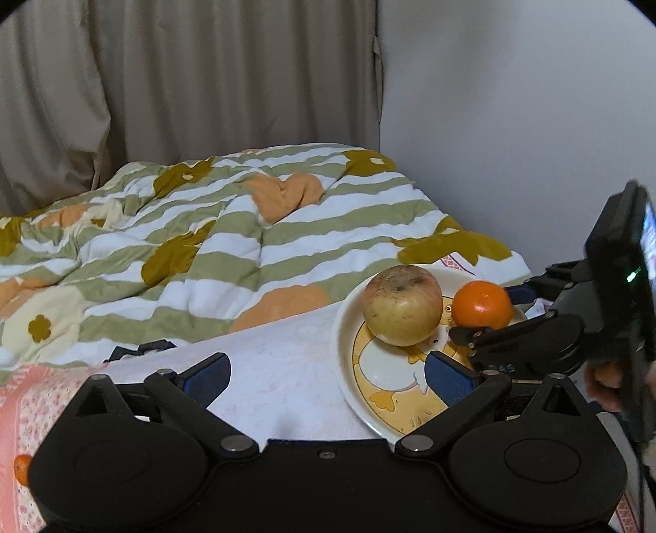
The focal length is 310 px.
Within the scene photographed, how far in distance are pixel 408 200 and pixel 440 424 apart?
79.6 centimetres

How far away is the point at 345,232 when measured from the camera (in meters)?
0.719

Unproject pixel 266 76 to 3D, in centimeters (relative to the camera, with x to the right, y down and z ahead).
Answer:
(-24.7, -84.1, 100.2)

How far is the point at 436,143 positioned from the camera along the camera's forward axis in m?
0.911

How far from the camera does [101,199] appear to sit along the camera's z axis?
2.682 feet

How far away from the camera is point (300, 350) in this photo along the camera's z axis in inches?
10.91

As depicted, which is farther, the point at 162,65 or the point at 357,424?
the point at 162,65

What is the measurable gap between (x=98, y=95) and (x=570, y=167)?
4.729ft

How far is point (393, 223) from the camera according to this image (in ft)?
2.411

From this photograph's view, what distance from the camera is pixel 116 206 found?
780 millimetres

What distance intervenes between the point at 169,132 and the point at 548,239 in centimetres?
138.9

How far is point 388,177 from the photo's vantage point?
891mm

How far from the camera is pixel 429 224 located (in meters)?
0.706

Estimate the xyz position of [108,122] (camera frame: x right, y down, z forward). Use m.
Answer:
(-0.787, -0.586, 0.772)

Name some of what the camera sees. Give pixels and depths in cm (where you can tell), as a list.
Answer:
- striped flowered quilt (205, 230)
- white wall (513, 123): 60.0 cm
- apple (404, 306): 23.7 cm
- orange (482, 306): 23.9 cm
- plate (345, 369): 23.7 cm

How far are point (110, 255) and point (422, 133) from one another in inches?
41.35

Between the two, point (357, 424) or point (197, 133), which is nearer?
point (357, 424)

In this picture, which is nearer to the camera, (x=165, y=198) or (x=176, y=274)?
(x=176, y=274)
